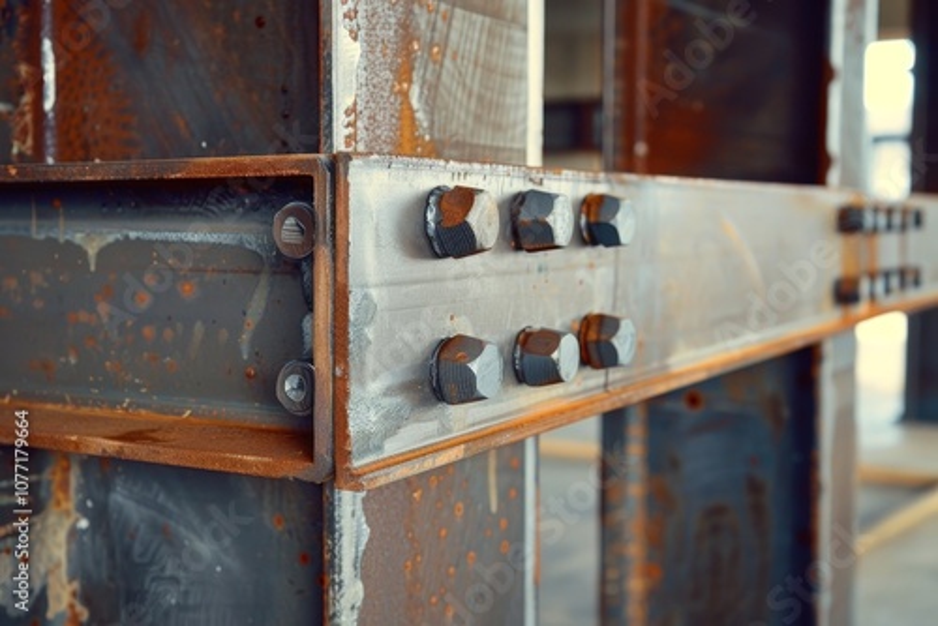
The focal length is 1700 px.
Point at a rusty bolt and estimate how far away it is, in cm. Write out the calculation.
Position in the image: (460, 222)
Edge pixels: (424, 220), (498, 223)
Size in pixels = √((498 - 424)² + (223 - 220)²) = 74 px
Physical size ≈ 3.9 cm
Distance = focal length × physical size / size in pixels = 1700 × 3.9 / 74 = 89.6 cm
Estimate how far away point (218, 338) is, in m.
0.952
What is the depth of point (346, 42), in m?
0.911
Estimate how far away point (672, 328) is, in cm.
119.5
